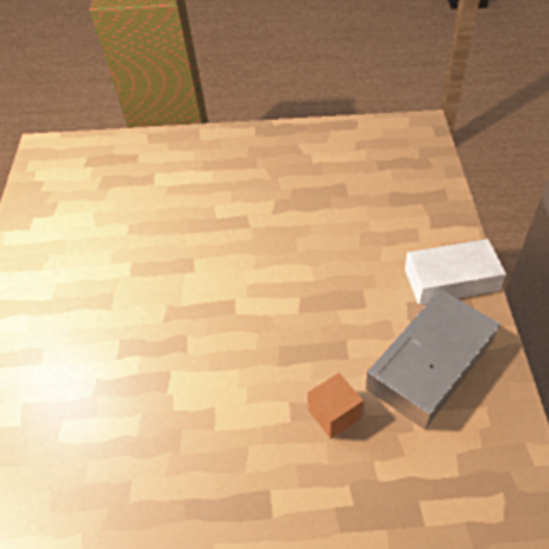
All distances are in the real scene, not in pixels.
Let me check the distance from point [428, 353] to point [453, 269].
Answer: 19.8 cm.
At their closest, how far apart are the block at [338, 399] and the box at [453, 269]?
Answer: 23.3 cm.
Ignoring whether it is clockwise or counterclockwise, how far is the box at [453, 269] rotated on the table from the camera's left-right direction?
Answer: 9°.
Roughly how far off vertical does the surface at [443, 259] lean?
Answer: 90°.
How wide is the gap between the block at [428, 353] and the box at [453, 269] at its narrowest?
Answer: 1.3 cm.
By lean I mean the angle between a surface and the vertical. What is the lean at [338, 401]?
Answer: 90°.
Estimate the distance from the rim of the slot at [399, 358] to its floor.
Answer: 0.4 cm.
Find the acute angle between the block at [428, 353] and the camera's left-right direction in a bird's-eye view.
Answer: 48°.
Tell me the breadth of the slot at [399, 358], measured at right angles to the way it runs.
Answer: 2.2 cm.
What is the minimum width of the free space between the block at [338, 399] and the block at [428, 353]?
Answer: 3.8 cm.
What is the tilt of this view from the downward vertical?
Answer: 40°.
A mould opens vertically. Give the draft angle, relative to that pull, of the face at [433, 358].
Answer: 89°.
